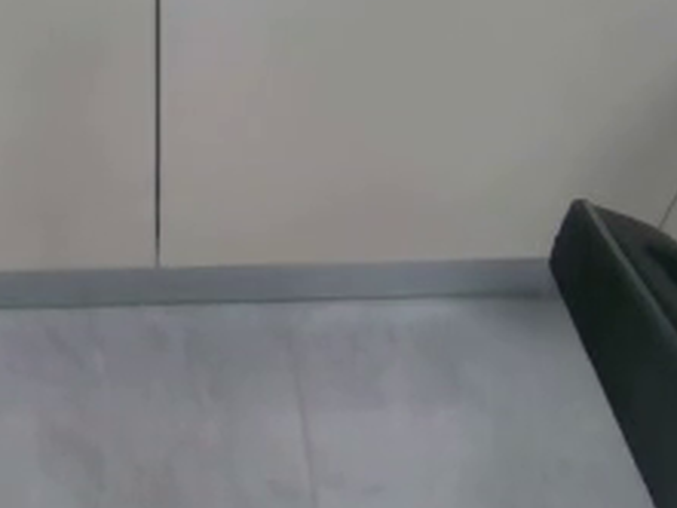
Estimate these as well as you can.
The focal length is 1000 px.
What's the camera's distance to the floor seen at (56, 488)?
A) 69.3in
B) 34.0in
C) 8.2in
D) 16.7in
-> B
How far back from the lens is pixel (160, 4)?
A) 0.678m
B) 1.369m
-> A
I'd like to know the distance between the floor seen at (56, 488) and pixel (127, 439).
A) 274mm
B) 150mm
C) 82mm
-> C
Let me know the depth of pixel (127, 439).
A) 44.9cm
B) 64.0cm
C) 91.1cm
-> C
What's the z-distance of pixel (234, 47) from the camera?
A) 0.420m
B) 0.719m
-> B
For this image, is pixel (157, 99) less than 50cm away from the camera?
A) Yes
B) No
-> B
